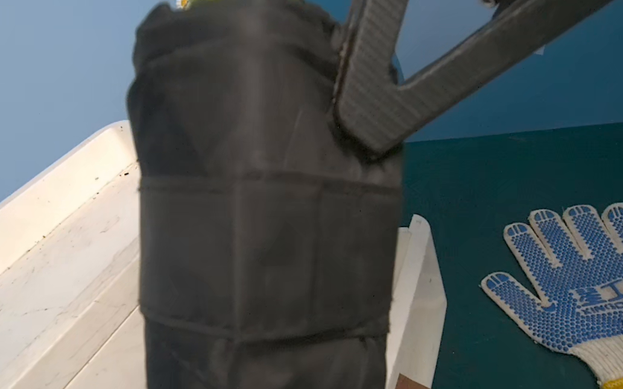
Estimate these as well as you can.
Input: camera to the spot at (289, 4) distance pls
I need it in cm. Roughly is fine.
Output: 8 cm
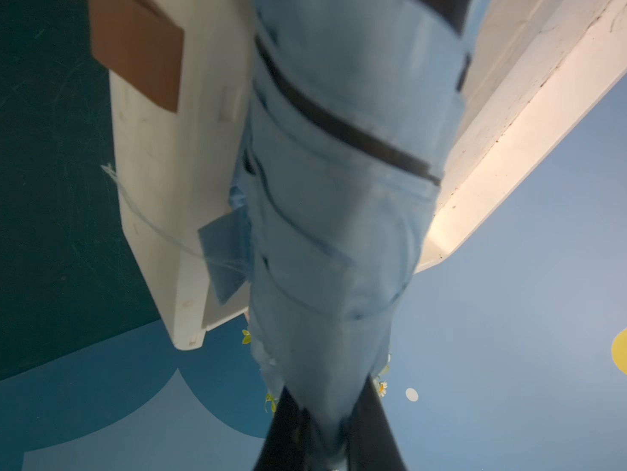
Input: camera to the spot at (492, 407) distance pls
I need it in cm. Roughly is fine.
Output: 45 cm
